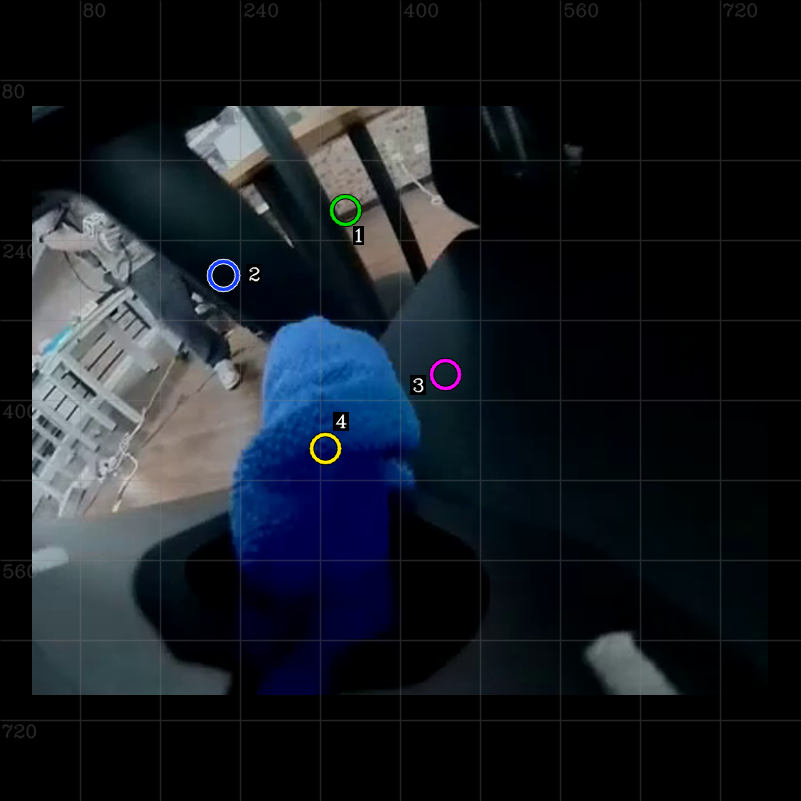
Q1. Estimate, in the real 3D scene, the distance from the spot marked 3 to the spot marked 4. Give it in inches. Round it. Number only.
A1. 4

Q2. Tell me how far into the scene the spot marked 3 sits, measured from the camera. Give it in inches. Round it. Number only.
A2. 6

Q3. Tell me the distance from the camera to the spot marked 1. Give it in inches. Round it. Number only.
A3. 85

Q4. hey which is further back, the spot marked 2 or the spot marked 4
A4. spot marked 2

